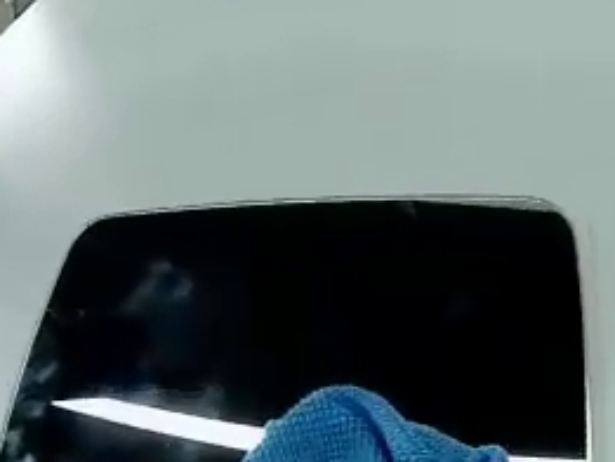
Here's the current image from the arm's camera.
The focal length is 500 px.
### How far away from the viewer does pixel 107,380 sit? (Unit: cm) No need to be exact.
Depth: 18 cm.

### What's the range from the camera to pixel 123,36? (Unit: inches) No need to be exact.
Roughly 17 in.

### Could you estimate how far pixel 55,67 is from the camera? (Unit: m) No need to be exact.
Depth: 0.44 m.

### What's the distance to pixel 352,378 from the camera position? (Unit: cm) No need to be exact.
Estimated at 15 cm.

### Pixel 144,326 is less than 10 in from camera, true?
yes

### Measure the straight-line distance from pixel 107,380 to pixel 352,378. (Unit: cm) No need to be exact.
About 10 cm apart.

